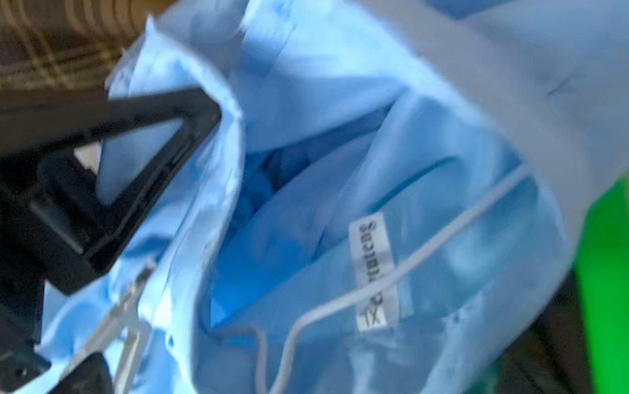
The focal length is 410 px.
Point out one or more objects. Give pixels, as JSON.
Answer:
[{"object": "white wire hanger", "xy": [442, 238]}]

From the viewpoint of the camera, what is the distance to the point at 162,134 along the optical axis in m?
0.163

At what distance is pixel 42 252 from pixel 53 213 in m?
0.015

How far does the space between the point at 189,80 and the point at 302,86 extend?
0.047 m

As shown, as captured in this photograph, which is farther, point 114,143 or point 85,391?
point 114,143

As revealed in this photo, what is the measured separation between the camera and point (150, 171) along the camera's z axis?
0.536 feet

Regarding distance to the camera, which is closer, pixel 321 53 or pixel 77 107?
pixel 77 107

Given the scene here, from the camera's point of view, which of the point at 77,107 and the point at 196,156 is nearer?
the point at 77,107

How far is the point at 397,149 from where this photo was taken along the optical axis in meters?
0.159

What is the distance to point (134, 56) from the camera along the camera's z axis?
0.498 feet

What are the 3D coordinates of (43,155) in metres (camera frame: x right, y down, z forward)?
(-0.090, -0.013, 0.133)

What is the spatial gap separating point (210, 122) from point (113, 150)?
0.039 meters

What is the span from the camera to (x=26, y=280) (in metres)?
0.138

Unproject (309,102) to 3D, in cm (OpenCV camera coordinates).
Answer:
(-0.2, -3.9, 17.4)

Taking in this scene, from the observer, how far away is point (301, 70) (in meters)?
0.169

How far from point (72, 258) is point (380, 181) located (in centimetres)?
11.8

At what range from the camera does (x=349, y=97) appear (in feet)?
0.558

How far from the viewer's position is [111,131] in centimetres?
14.5
